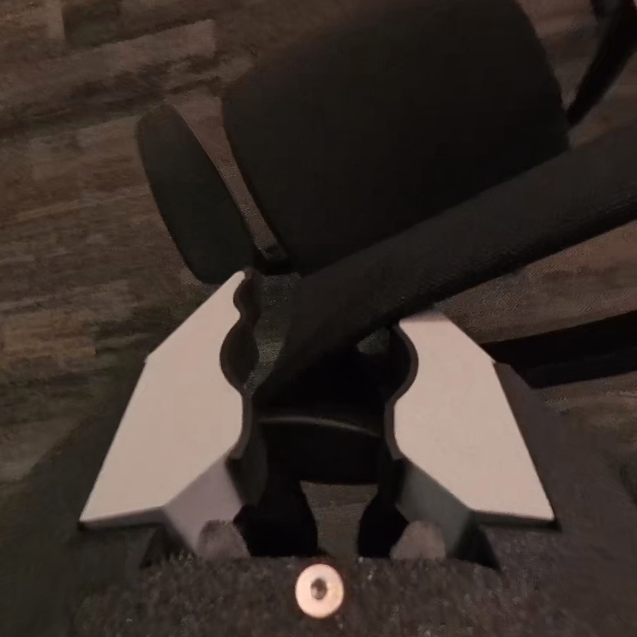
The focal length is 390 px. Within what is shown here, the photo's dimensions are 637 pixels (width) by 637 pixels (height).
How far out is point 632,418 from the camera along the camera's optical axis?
553 millimetres

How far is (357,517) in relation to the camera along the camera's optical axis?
104.5 centimetres

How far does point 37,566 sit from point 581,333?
0.616 ft

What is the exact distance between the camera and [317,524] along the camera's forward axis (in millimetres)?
1060

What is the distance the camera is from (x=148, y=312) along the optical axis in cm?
117.8

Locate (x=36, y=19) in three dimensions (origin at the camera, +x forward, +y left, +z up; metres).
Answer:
(1.294, 0.921, 0.978)

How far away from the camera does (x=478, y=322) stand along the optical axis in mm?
1028

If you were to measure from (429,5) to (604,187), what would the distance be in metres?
0.609

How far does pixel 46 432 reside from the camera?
47.54 inches

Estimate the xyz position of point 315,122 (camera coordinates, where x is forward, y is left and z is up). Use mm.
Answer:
(562, 5, 282)

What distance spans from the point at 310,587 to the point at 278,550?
8.2 centimetres

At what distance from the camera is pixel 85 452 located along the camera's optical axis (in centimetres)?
7.2

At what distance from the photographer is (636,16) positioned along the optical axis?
43.7cm

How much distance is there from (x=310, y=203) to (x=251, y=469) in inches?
21.00

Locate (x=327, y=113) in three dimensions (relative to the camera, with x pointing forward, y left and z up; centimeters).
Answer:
(55.9, -1.3, 29.4)

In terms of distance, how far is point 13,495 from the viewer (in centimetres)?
121.2
